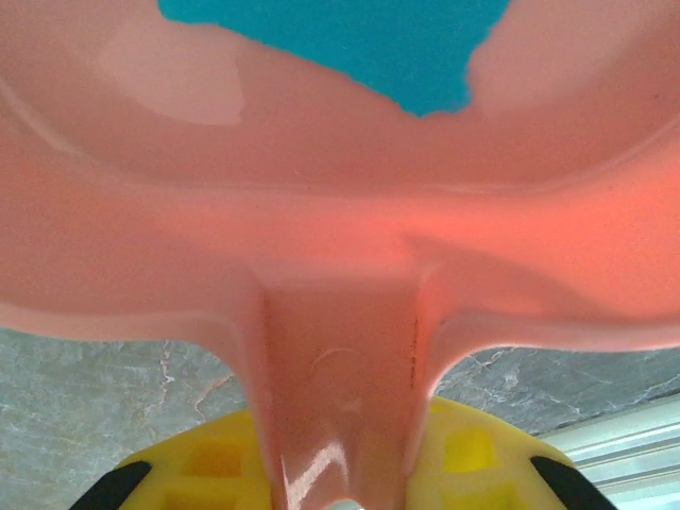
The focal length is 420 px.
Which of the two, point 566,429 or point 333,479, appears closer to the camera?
point 333,479

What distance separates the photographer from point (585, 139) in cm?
7.1

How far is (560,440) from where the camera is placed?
0.177 metres

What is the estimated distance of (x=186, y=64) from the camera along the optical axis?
0.229 ft

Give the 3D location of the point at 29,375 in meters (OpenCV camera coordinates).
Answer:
(-0.112, 0.044, 0.151)

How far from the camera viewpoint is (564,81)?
0.070m

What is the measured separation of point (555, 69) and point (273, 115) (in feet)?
0.158

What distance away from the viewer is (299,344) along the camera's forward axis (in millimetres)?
67

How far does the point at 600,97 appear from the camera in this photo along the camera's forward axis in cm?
7.0

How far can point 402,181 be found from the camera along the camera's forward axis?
0.243 ft

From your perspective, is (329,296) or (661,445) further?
(661,445)

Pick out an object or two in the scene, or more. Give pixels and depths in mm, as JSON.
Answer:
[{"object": "teal scrap", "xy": [361, 44], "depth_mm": 67}, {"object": "pink handle", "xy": [340, 404], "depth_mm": 69}]

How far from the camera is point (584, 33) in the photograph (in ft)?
0.220

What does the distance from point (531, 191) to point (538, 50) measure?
0.076 feet

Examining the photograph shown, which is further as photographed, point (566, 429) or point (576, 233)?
point (566, 429)

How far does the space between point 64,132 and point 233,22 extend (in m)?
0.036

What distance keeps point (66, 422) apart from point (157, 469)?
14.6 centimetres

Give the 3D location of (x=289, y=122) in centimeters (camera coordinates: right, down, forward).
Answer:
(-0.8, -2.3, 7.2)
